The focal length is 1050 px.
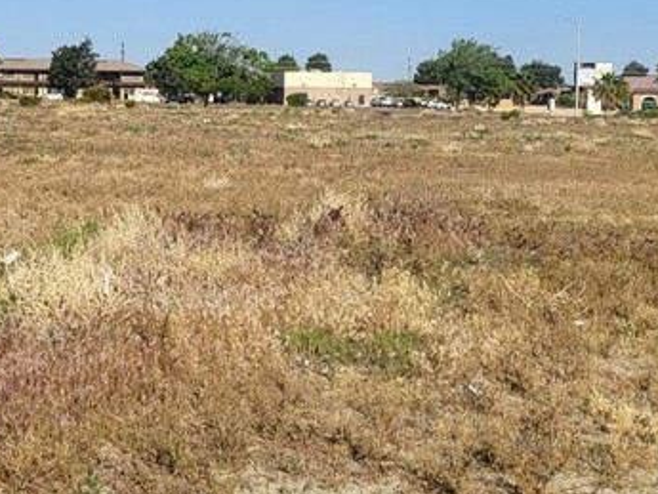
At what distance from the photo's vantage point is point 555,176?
23.2m

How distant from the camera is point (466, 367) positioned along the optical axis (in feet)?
23.5

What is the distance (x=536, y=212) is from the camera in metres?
16.0

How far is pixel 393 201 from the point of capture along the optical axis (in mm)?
14597

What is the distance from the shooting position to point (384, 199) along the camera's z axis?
49.9 ft

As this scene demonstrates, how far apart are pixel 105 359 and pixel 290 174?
15.6 meters

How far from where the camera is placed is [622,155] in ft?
104

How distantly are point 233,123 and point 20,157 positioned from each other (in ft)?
92.6

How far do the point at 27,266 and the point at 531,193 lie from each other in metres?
12.1

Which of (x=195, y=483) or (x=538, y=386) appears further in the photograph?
(x=538, y=386)

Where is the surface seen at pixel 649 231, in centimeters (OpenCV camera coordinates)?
(378, -24, 1404)

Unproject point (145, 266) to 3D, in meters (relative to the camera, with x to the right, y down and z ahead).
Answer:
(-1.48, 0.16, 8.49)

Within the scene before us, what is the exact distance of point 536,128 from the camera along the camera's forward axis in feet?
177

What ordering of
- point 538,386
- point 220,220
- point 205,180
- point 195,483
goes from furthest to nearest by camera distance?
point 205,180, point 220,220, point 538,386, point 195,483

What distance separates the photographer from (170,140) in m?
33.3

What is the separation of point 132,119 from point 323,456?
47552 millimetres

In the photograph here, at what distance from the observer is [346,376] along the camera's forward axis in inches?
264

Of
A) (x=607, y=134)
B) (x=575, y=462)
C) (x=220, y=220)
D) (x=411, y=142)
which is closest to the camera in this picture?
(x=575, y=462)

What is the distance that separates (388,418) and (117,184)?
41.0 ft

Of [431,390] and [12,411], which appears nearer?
[12,411]

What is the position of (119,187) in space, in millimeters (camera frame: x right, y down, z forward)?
(-3450, -955, 17185)

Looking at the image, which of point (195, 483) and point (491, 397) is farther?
point (491, 397)

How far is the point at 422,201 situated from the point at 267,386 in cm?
912
